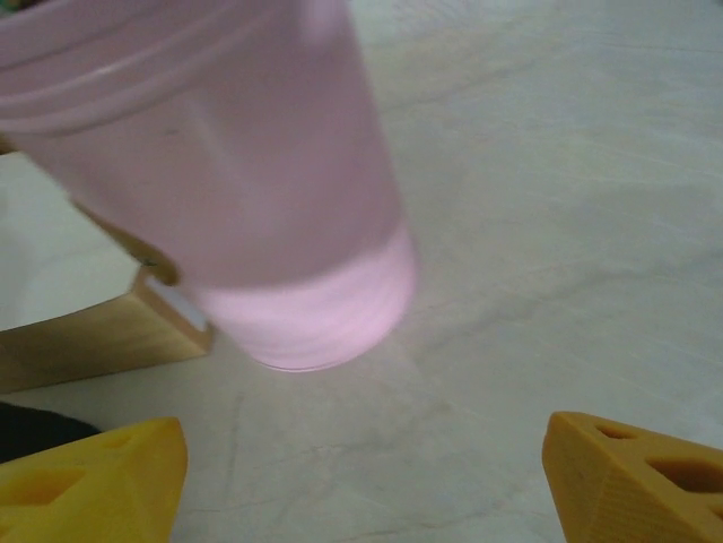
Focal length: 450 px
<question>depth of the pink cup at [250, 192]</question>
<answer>about 12.0 centimeters</answer>
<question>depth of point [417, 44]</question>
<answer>about 33.6 centimeters</answer>
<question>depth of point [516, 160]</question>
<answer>about 23.9 centimeters</answer>
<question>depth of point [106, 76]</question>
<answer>about 8.8 centimeters</answer>
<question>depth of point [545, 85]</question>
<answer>about 26.9 centimeters</answer>
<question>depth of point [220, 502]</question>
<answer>about 17.6 centimeters</answer>
